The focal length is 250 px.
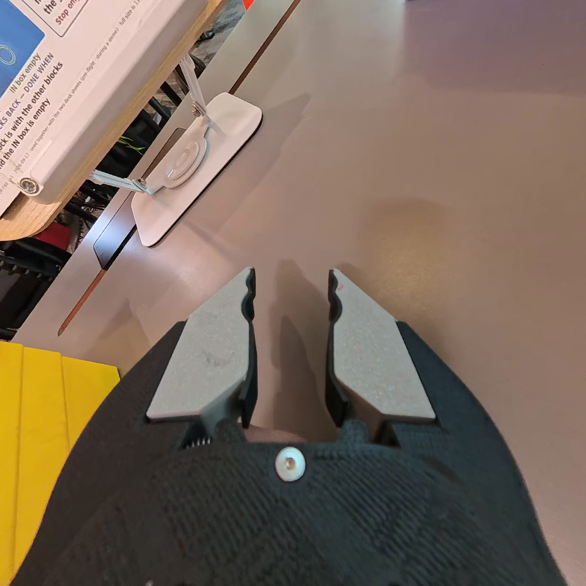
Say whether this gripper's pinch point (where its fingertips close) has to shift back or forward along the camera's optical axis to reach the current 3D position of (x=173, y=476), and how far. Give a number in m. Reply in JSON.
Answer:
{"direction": "back", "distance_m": 0.105}

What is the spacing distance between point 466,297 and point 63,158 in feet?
0.962

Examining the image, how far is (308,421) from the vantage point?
14.3 cm

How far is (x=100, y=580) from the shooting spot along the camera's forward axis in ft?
0.121

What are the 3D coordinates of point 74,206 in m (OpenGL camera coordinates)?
(-1.695, 0.675, -1.910)

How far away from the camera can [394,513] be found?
4.3 centimetres

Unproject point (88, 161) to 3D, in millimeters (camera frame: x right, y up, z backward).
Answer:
(-173, 111, -207)

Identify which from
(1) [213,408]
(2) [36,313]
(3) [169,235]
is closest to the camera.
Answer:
(1) [213,408]

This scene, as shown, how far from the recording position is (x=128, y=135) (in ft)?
3.641

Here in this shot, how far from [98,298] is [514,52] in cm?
48.4

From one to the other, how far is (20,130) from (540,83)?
358 millimetres

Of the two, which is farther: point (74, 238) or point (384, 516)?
point (74, 238)

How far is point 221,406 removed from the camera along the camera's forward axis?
66mm

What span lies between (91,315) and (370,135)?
0.400m

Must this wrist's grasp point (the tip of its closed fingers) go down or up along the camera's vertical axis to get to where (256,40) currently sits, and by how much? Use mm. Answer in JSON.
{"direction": "up", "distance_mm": 381}

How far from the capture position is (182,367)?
0.245 feet

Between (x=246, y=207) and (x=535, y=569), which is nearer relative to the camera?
(x=535, y=569)

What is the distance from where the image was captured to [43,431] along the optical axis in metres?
0.160

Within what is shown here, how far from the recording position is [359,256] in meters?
0.165

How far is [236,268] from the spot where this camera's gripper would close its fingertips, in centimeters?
8.6

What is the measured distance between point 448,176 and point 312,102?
176 millimetres

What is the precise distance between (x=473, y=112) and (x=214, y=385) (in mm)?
219

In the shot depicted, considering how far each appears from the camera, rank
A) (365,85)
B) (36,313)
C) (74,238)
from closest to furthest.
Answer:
(365,85), (36,313), (74,238)

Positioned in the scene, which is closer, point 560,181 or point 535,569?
point 535,569

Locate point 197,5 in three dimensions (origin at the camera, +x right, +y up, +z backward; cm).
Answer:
(-7.2, 21.7, -18.5)

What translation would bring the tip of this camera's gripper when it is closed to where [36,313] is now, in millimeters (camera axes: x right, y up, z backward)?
(-474, -52, -303)

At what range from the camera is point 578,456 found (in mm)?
90
